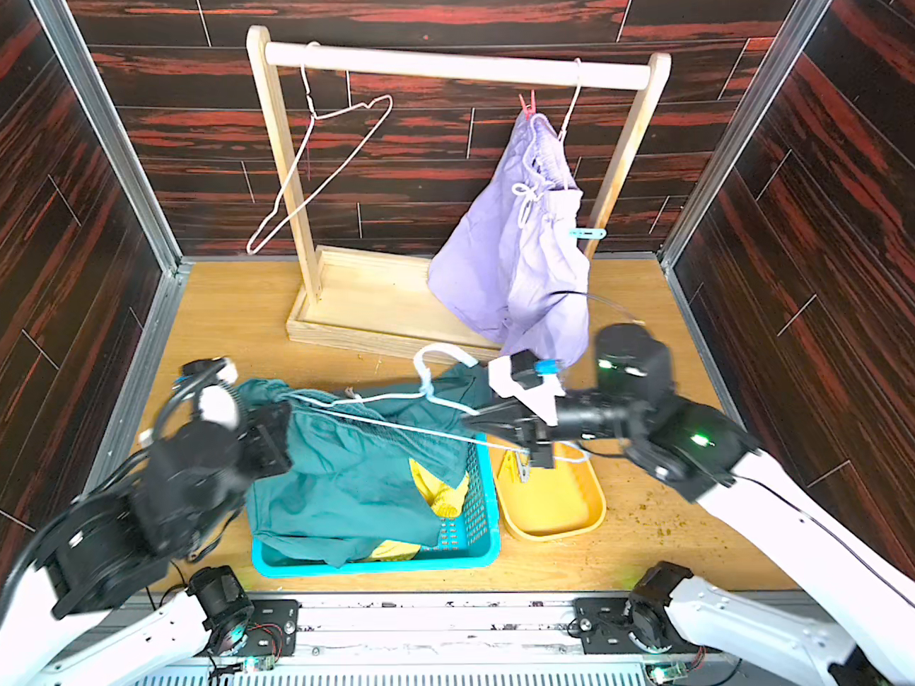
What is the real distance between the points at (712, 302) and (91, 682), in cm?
120.2
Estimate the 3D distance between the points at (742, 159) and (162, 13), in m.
1.09
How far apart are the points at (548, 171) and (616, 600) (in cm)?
66.8
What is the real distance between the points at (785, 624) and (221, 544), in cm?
57.9
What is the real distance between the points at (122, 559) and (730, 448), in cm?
53.5
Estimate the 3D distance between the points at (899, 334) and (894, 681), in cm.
46.3
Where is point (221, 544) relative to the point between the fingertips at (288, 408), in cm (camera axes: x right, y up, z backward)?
-4.0, -11.0, 13.1
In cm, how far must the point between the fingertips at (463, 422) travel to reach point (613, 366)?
19.0
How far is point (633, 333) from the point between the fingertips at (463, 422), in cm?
21.5
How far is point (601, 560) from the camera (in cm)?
81.4
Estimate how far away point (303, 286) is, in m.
1.09
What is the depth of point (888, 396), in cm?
70.1
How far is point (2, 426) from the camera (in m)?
0.74
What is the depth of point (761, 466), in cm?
46.9
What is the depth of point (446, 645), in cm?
73.6
